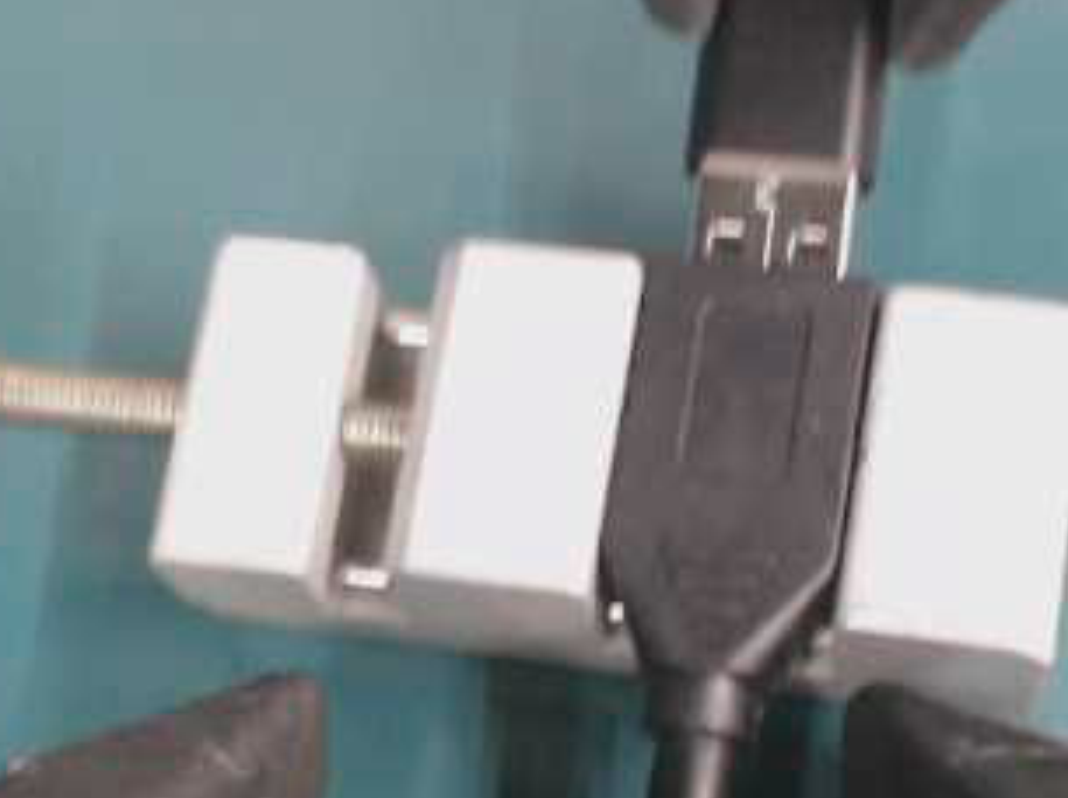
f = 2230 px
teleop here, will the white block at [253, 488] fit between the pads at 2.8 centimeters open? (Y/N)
Y
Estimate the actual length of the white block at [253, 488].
Approx. 2.8 centimeters
